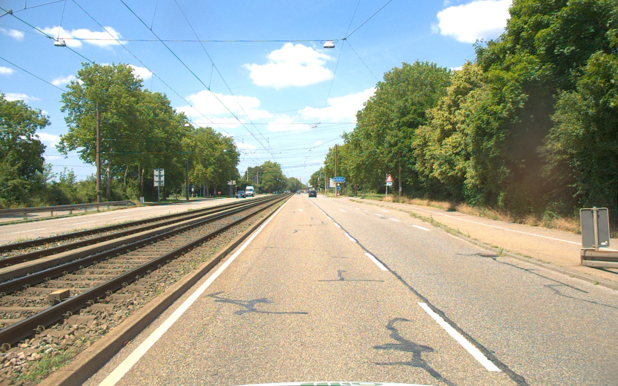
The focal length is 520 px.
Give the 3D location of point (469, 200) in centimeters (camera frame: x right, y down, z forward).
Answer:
(1051, 69, 3519)

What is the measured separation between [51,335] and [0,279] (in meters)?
3.83

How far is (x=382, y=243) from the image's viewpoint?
16432mm

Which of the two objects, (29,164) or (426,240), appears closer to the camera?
(426,240)

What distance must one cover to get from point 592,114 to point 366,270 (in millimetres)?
8673

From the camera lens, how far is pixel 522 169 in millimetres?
26976

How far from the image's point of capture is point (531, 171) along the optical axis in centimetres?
2567

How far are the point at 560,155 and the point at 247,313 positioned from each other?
16081 millimetres

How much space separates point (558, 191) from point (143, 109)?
5540cm

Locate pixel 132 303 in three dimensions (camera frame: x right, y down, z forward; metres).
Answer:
(-2.53, 1.51, 7.25)

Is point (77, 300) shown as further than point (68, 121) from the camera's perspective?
No

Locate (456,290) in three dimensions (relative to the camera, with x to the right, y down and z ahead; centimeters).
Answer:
(237, 159, 867)

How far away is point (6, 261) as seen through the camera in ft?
40.4

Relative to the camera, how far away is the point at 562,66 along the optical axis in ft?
66.6

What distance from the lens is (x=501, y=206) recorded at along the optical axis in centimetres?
2915

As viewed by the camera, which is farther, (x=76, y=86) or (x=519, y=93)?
(x=76, y=86)

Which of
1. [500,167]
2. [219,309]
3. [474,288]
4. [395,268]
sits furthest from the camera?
[500,167]

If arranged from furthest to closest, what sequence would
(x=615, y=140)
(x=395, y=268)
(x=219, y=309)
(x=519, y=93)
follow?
(x=519, y=93), (x=615, y=140), (x=395, y=268), (x=219, y=309)

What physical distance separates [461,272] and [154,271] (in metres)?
6.01

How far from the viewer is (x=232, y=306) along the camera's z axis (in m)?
7.28

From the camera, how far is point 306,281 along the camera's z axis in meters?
9.28

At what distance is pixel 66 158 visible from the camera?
6416 centimetres

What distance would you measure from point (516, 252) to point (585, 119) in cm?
476
